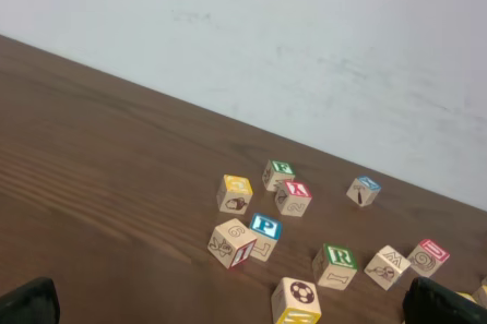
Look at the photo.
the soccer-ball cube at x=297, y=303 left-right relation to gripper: right
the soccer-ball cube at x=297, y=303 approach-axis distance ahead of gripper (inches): 5
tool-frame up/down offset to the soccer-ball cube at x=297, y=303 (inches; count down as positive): 6
